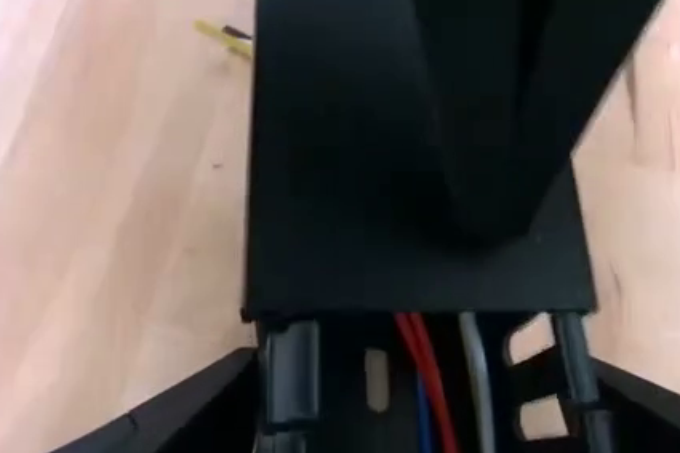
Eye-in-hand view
To have my jaws aim straight at the flat black cover seen at column 397, row 264, which way in my camera view: up or down?
=> up
How far to the side of the end effector does the flat black cover seen at column 397, row 264 lie? A rough figure will do.
=> left: 5 mm
